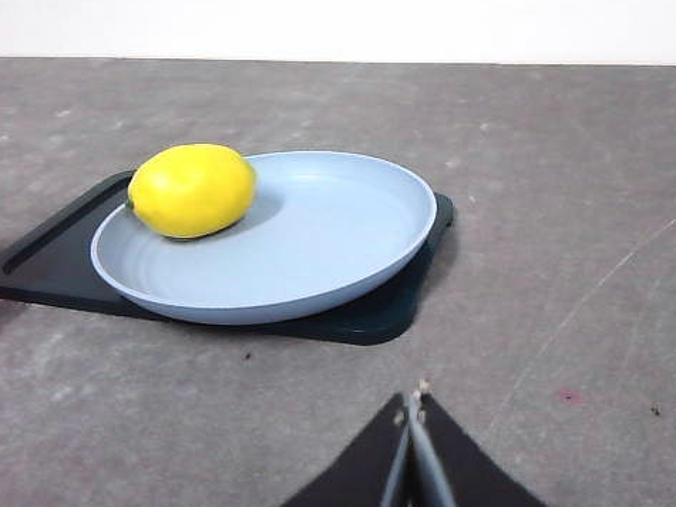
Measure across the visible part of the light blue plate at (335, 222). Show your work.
Actual span ≈ 19.0 cm
Opposite edges: (94, 266), (435, 210)
Span in pixels = √((435 - 94)² + (266 - 210)²) = 346 px
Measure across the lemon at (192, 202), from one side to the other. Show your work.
Actual span ≈ 5.8 cm
Opposite edges: (192, 144), (192, 237)
Span in pixels = 237 - 144 = 93 px
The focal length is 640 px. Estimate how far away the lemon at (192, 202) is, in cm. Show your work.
Depth = focal length · actual span / span in pixels = 640 · 5.8 / 93 = 39.9 cm
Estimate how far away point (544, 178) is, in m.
0.483
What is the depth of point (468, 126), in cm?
58.2
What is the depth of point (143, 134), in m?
0.593
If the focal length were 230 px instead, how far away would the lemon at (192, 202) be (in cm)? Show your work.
Depth = focal length · actual span / span in pixels = 230 · 5.8 / 93 = 14.3 cm
